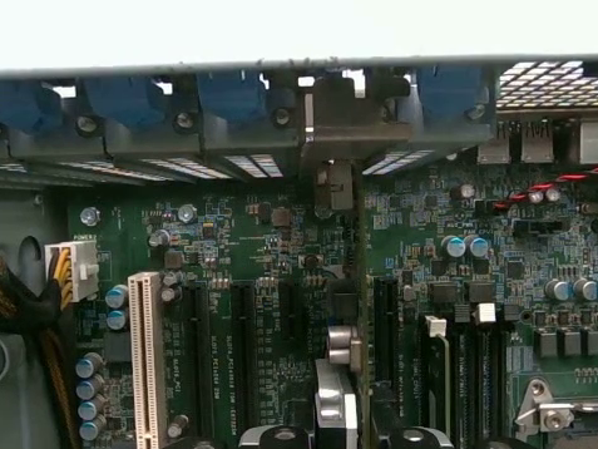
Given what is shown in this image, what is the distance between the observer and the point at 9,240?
0.186 m

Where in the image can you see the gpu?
(336, 410)

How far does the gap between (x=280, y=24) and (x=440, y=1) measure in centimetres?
2.1

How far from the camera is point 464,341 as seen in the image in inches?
8.36

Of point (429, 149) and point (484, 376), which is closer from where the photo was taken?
point (429, 149)

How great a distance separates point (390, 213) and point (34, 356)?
15.8cm

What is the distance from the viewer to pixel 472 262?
0.703 ft

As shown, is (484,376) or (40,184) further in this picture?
(484,376)

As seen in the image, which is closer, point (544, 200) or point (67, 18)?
point (67, 18)

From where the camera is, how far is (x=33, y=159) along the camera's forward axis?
0.110 metres

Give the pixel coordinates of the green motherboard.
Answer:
[251,240]

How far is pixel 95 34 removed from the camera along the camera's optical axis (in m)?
0.063

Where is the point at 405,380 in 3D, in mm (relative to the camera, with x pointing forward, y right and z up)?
(216, 47, -69)

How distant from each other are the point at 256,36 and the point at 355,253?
6.26 inches

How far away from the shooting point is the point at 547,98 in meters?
0.163

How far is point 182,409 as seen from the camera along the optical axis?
217 mm

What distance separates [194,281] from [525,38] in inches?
6.96

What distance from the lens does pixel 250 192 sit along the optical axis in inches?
8.47

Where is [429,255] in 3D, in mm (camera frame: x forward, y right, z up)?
(215, 57, -13)
